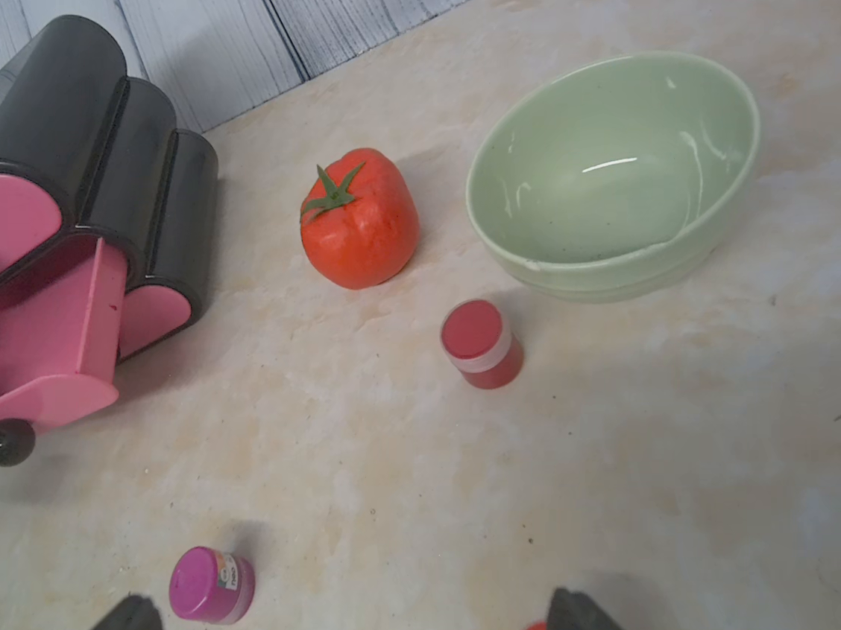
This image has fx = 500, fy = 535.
- Could you tell me the width of the tomato? (in inches) A rough figure will do. Digits only.
= 3
- how far away is the bowl from the camera in this shot
(in inches) A rough figure will do. Digits only.
= 10
- Looking at this photo, what's the depth of the tomato? (in inches) A rough figure will do. Digits only.
= 11
- Would the magenta can at (213,578) go between two walls 1 inch apart? (Y/N)
= N
